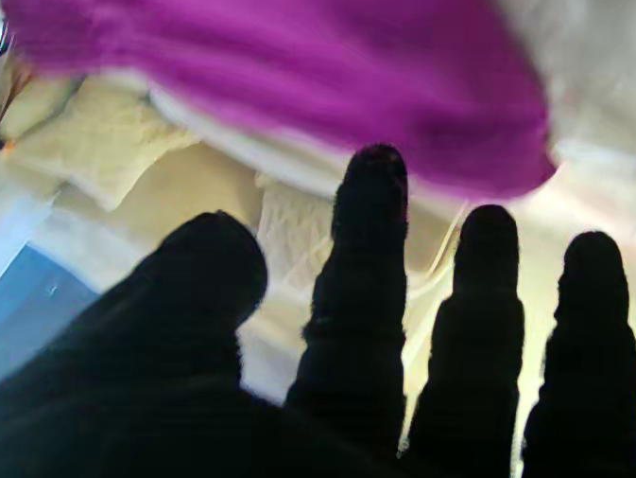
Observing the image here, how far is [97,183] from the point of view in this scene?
0.93 metres

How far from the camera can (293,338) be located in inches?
27.17

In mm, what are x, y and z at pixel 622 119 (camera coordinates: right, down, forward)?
(98, -39, 150)

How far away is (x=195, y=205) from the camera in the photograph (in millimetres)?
842

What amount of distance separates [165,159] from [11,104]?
25.4 cm

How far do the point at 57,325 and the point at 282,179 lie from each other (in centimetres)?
37.2

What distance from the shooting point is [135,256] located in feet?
2.72

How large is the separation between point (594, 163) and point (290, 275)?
57.4cm

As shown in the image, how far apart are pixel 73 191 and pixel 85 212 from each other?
57 mm

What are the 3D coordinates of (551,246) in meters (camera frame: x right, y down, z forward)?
(0.196, 0.007, 0.405)

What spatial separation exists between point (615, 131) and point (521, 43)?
0.159ft

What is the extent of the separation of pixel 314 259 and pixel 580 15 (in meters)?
0.64

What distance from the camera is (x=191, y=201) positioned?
851mm

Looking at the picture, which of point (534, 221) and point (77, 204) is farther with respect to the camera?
point (77, 204)

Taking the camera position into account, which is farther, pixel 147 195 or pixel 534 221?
pixel 147 195

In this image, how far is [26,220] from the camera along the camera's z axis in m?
0.93

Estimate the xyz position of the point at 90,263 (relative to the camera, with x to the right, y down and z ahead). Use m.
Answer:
(-0.323, 0.035, 0.852)

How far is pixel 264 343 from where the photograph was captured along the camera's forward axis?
0.70m

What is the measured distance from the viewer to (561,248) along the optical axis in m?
0.39

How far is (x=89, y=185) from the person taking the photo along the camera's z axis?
93.2 cm
